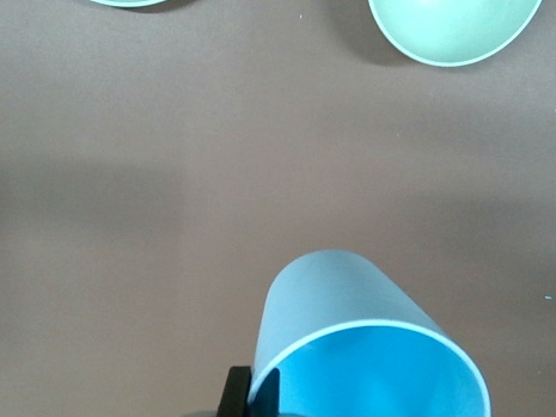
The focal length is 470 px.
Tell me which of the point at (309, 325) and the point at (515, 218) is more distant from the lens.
the point at (515, 218)
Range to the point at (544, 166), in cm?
43.8 cm
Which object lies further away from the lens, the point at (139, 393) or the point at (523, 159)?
the point at (139, 393)
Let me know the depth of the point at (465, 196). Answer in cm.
44.9 cm
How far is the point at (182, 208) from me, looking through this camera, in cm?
45.8 cm
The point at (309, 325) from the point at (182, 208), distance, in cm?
34.0 cm
